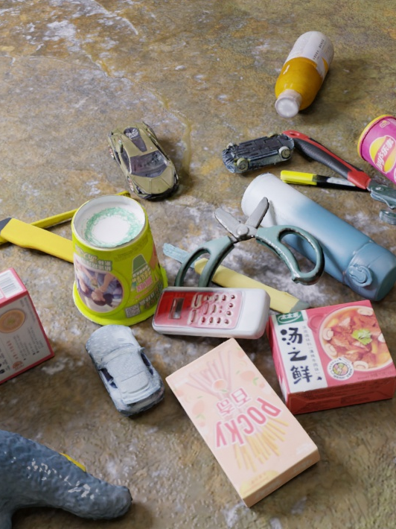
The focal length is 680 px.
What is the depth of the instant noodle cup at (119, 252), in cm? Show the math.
Endpoints: (117, 195), (117, 324)
True size ≈ 14.5 cm
Size in the image = 324 − 195 = 129 px
Distance from the camera = focal length × true size ÷ size in the image = 680 × 14.5 ÷ 129 = 76.4 cm
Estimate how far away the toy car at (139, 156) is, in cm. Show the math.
Endpoints: (124, 126), (163, 198)
True size ≈ 11.5 cm
Size in the image = √((163 − 124)² + (198 − 126)²) = 82 px
Distance from the camera = focal length × true size ÷ size in the image = 680 × 11.5 ÷ 82 = 95.4 cm
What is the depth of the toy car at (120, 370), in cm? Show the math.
Endpoints: (103, 326), (145, 410)
True size ≈ 10.0 cm
Size in the image = √((145 − 103)² + (410 − 326)²) = 94 px
Distance from the camera = focal length × true size ÷ size in the image = 680 × 10.0 ÷ 94 = 72.3 cm
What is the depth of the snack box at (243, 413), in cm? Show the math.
Endpoints: (202, 355), (286, 482)
True size ≈ 15.0 cm
Size in the image = √((286 − 202)² + (482 − 355)²) = 152 px
Distance from the camera = focal length × true size ÷ size in the image = 680 × 15.0 ÷ 152 = 67.1 cm
